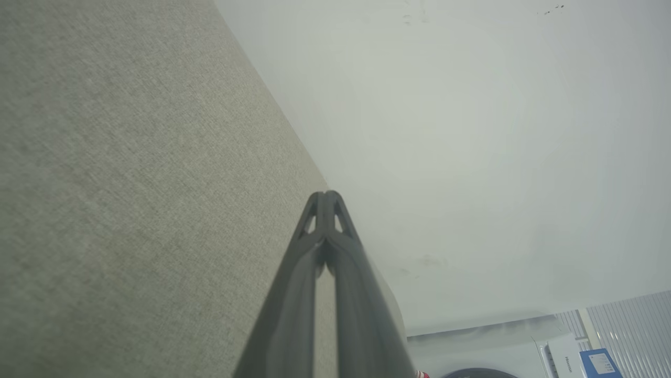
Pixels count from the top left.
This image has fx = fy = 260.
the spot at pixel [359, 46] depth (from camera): 52 centimeters
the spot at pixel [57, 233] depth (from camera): 11 centimeters
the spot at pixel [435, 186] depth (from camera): 70 centimeters
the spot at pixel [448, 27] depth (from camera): 49 centimeters
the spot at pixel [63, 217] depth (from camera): 12 centimeters
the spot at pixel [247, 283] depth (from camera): 21 centimeters
